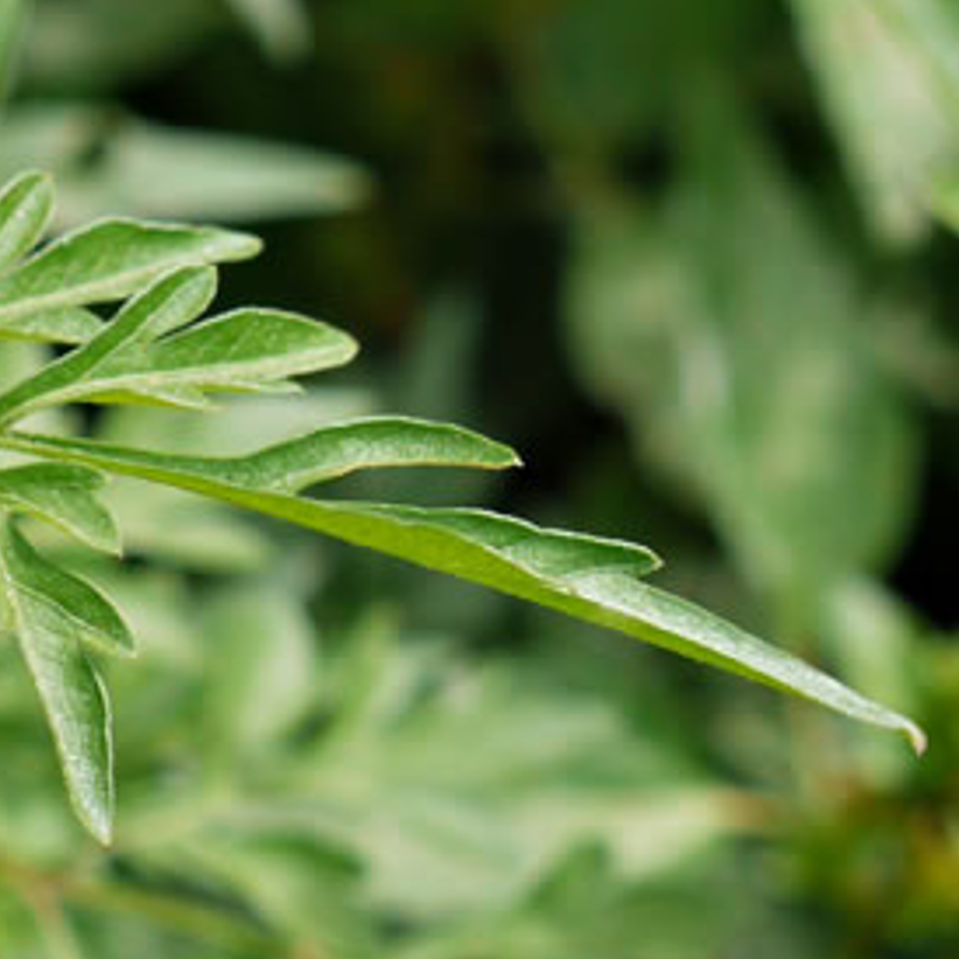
The green leaf located at x=491, y=561 is at a depth of 158 millimeters.
The distance between the camera and point x=467, y=537 comes out to 159 millimeters.
A straight line from point x=467, y=537 to the green leaf located at x=491, y=561 would be 2 millimeters long.
